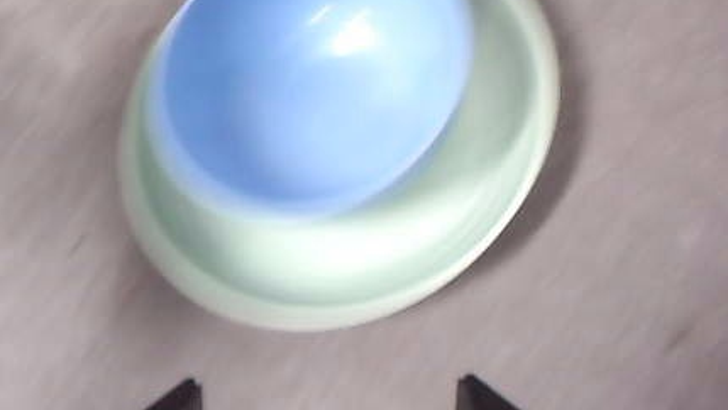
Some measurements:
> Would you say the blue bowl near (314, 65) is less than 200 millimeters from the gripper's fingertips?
no
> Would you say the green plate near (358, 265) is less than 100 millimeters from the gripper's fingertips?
no
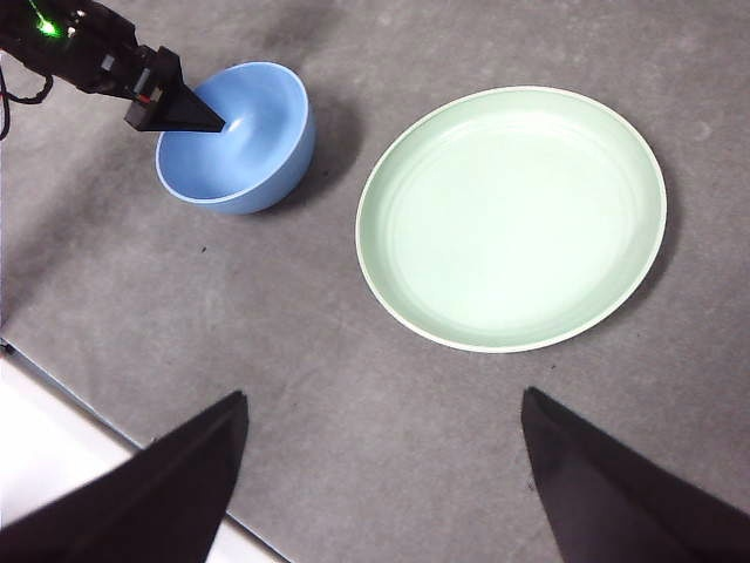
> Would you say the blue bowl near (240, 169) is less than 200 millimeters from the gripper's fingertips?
no
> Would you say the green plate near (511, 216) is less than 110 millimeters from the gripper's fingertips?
no
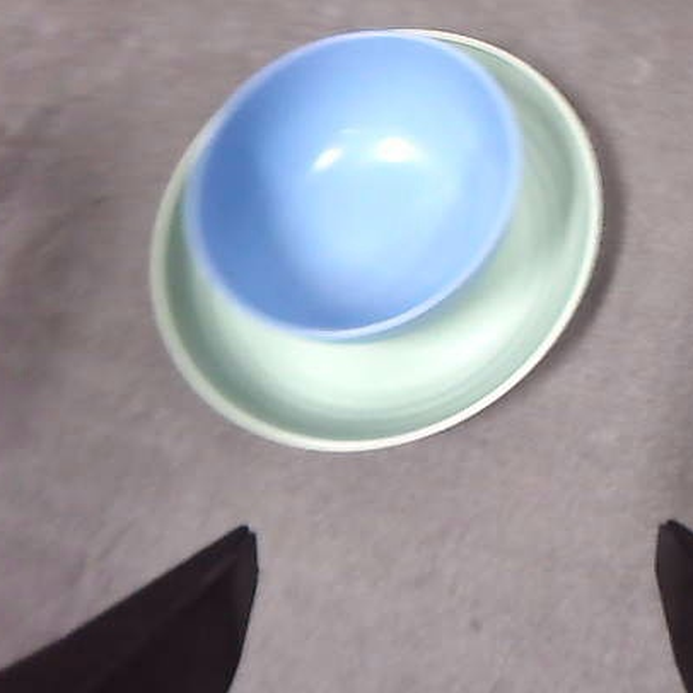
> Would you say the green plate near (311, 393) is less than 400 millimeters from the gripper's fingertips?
yes
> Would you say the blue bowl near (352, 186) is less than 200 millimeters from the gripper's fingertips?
no
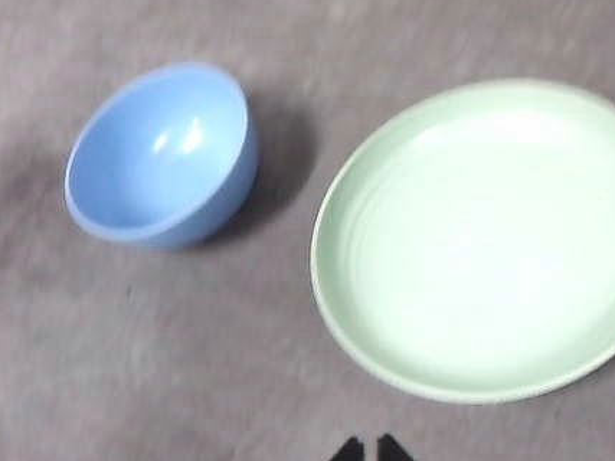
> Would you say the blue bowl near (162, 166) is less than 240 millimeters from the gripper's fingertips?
no
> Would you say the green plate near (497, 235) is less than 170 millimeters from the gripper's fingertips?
no
